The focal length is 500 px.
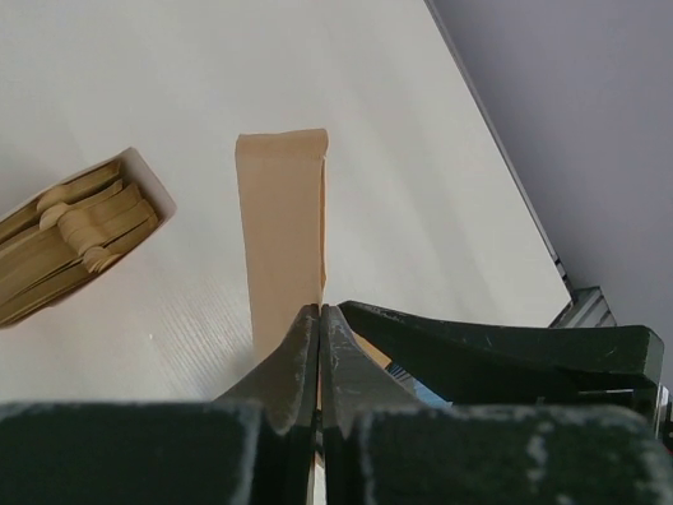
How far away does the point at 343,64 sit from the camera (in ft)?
2.105

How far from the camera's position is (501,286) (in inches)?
28.44

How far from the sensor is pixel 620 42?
68.8cm

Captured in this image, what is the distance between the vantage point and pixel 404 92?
696mm

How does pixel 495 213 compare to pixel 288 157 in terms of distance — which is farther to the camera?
pixel 495 213

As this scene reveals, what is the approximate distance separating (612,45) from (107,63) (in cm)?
65.1

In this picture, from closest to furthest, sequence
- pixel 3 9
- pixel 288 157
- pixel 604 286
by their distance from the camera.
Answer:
pixel 288 157 < pixel 3 9 < pixel 604 286

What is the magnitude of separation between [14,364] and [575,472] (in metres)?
0.435

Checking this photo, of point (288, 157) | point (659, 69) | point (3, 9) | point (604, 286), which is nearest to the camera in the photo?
point (288, 157)

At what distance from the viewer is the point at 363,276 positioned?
58.2 centimetres

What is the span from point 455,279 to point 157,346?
398mm

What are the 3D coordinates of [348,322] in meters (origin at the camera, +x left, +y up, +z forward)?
(-0.005, -0.031, 0.222)

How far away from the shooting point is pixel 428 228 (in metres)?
0.662

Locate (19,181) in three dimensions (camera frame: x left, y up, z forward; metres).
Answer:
(0.261, 0.058, 0.401)

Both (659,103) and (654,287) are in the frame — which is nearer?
(659,103)

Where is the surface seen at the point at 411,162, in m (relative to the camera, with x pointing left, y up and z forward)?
(-0.099, 0.120, 0.671)

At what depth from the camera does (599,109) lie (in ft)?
2.426

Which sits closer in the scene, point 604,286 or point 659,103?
point 659,103

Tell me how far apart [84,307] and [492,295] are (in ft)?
1.719

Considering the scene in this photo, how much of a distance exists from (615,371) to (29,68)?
486 mm

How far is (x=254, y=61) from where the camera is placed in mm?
562

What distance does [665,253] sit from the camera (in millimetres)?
761

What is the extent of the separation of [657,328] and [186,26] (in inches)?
32.67
